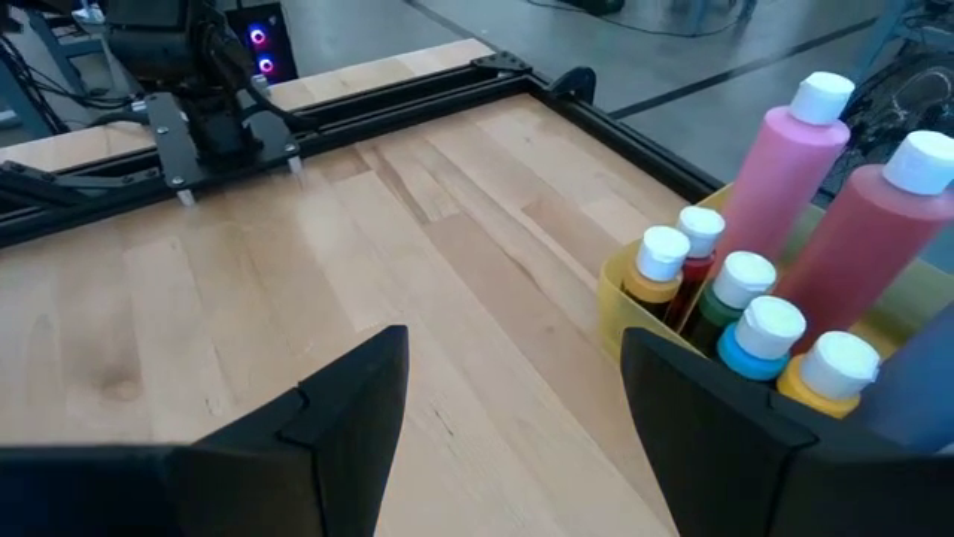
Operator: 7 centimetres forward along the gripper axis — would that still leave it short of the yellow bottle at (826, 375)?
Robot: yes
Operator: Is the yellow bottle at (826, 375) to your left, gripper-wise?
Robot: no
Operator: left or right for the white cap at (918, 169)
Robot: It's right for the white cap at (918, 169).
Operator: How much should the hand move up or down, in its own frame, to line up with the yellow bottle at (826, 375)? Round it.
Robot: You'd move 8 centimetres down.
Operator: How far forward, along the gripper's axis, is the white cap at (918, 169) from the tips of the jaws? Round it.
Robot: Approx. 15 centimetres.
